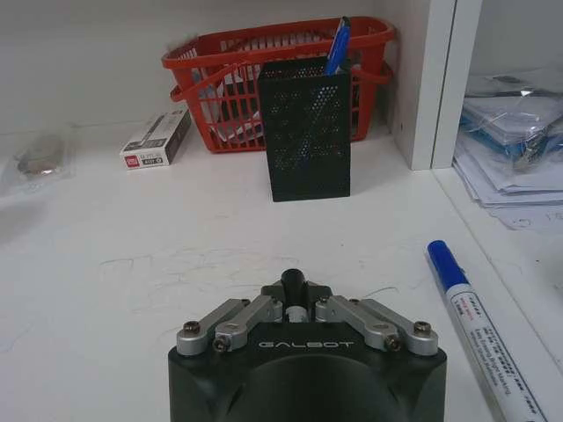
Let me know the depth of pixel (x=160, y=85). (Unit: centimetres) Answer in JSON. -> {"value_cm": 53.9}
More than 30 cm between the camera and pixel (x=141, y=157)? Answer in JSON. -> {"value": true}
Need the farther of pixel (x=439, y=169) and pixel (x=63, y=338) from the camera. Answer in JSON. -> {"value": "pixel (x=439, y=169)"}
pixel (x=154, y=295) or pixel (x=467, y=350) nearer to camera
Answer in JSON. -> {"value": "pixel (x=467, y=350)"}
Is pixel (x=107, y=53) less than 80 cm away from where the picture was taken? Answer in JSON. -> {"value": true}
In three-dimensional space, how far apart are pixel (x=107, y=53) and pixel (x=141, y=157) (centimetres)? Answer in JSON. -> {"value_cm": 22.3}
